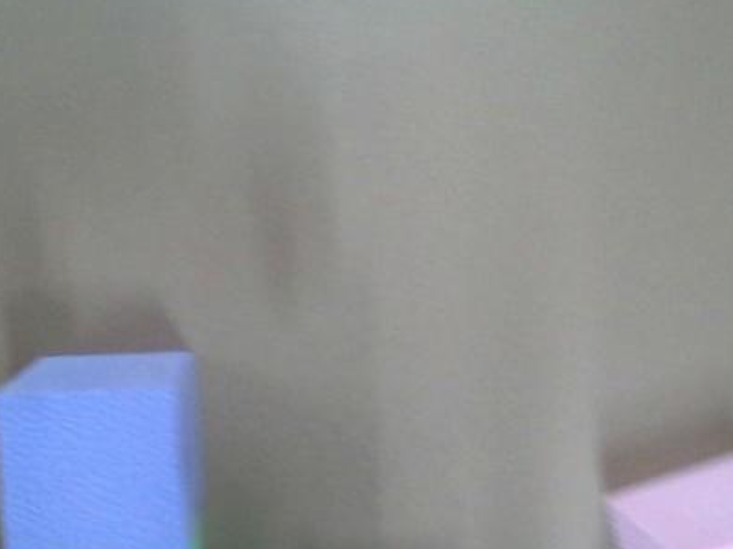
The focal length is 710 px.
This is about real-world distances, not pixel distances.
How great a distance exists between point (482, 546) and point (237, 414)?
121 millimetres

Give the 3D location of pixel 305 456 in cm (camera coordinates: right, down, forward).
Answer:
(-2.5, 7.6, 29.0)

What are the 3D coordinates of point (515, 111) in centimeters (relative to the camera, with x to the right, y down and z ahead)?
(5.7, -6.3, 29.3)

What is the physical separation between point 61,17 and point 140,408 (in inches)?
5.92

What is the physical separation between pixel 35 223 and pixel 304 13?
0.425ft

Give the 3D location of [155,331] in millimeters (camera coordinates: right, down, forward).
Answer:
(-84, 23, 276)

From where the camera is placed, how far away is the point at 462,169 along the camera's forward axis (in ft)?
0.955

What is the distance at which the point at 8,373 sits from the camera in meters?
0.268

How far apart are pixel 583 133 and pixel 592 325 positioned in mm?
78

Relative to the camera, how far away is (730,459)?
0.319 m

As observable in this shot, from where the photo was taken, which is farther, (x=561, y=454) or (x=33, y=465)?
(x=561, y=454)

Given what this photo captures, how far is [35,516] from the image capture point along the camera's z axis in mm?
214

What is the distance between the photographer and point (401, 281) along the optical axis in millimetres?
291

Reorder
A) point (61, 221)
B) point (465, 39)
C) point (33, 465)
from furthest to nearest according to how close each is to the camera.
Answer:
point (465, 39) > point (61, 221) > point (33, 465)

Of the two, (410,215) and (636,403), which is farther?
(636,403)

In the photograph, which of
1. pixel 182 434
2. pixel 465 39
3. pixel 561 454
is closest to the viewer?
pixel 182 434

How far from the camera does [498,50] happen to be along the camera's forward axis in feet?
0.950

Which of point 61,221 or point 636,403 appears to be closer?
point 61,221

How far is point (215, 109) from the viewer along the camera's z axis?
10.76 inches

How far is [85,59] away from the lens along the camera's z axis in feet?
0.866

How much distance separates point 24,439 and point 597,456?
0.231m

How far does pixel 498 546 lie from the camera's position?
0.307 metres

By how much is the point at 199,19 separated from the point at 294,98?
0.046m
